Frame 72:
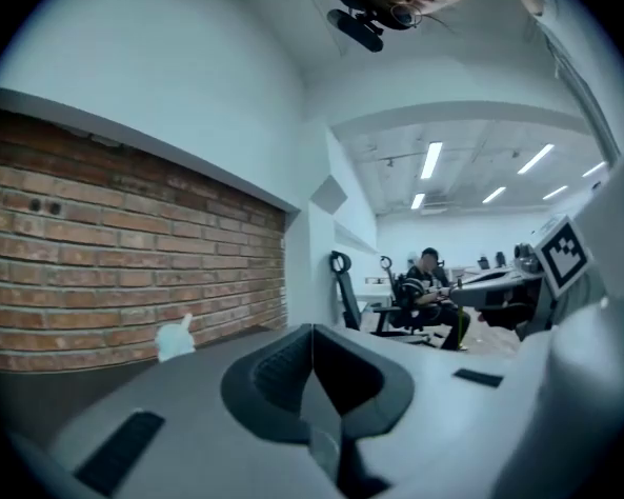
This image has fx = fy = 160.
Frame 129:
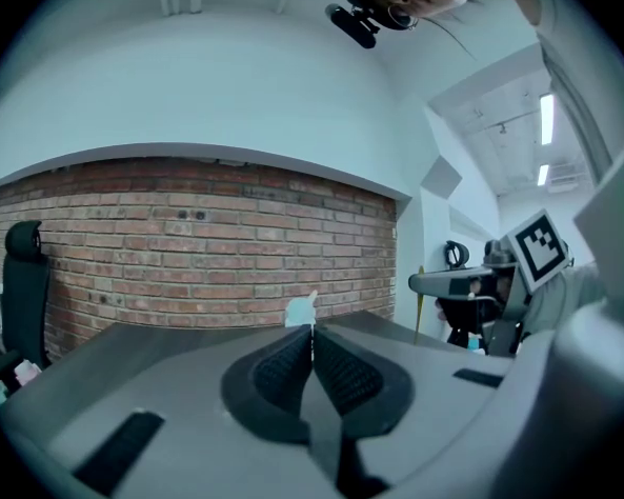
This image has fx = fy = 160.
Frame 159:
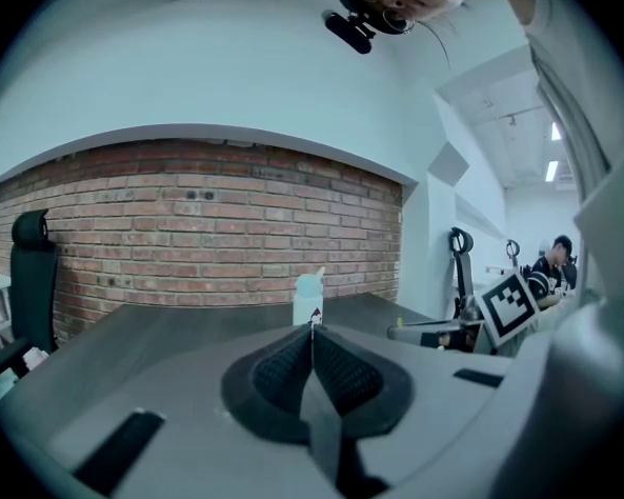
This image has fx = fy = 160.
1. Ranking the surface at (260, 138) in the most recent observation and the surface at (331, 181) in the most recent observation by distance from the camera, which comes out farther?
the surface at (331, 181) in the most recent observation
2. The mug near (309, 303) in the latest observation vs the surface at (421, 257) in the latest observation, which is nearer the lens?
the mug near (309, 303) in the latest observation
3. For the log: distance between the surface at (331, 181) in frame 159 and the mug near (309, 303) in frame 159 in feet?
1.9 feet
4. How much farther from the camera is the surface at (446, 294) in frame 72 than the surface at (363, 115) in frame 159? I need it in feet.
2.2 feet
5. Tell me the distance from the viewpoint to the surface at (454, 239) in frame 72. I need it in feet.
12.7 feet
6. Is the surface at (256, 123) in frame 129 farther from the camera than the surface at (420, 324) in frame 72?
no
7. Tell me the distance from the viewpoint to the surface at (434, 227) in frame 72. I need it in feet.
13.6 feet
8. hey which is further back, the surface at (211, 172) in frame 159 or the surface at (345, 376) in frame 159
the surface at (211, 172) in frame 159
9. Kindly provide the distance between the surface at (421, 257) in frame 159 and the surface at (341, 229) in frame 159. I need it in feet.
1.7 feet
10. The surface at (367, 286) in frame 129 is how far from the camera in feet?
2.7 feet
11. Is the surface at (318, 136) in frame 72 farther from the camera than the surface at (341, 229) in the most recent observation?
yes
